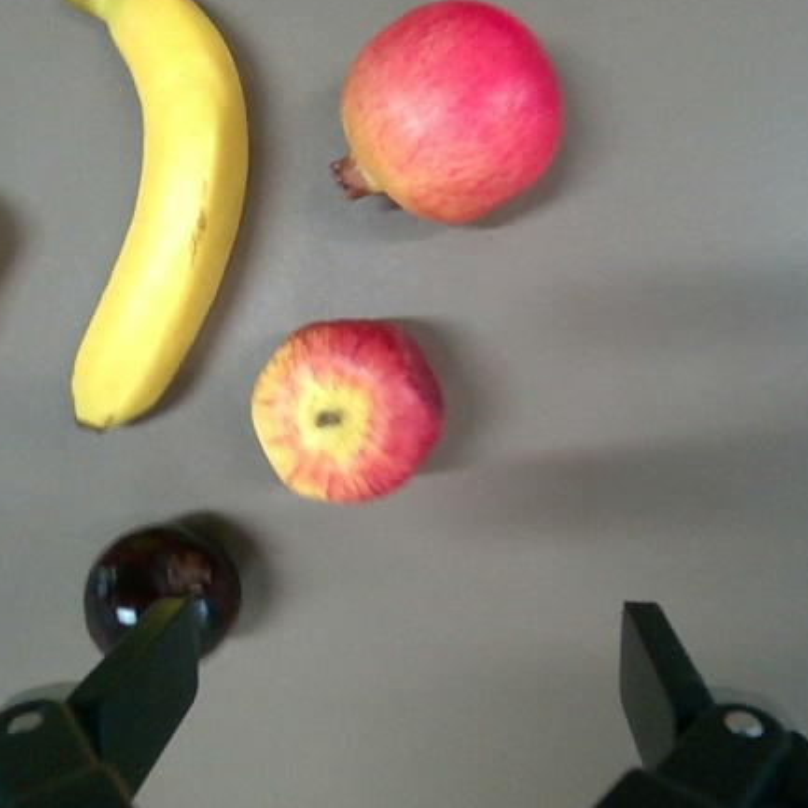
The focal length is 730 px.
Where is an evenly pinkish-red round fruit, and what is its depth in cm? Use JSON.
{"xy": [450, 97], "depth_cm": 22.9}
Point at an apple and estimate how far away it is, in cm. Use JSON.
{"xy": [346, 398], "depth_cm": 25.1}
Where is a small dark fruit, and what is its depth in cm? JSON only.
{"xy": [152, 564], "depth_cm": 28.1}
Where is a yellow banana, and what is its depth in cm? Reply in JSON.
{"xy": [155, 303], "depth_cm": 28.2}
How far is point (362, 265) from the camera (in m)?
0.31
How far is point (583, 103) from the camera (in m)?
0.29
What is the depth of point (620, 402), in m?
0.30
